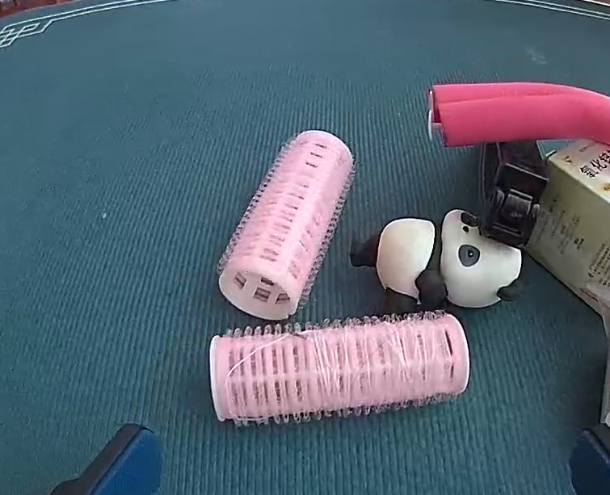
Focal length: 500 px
Between the spot at (338,441) and the spot at (398,6), how far is it? (in mm) Answer in JSON.
Answer: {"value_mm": 326}
How far does the camera sit from the spot at (408,365)? (in mm) Answer in JSON.
Answer: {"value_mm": 128}
For this image, determine the depth of the spot at (398,6). (in mm) Answer in JSON.
Answer: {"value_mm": 346}
The spot at (245,9) is further than the spot at (159,403) by how much? (in mm) Answer in JSON.
Answer: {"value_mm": 197}
Not the pixel distance, the real one: how far is the spot at (271,299) from the spot at (408,365)? (in mm) Answer in JSON.
Answer: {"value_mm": 47}
Need depth of the spot at (510,51) from the camera. (in mm) Answer in JSON.
Answer: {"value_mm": 303}
What's the distance between the spot at (159,403) and the spot at (245,9)? (in mm) Answer in JSON.
Answer: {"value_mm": 300}
Along the viewing direction, how far away is the spot at (338,441)? (in mm) Answer in JSON.
Answer: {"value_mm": 136}
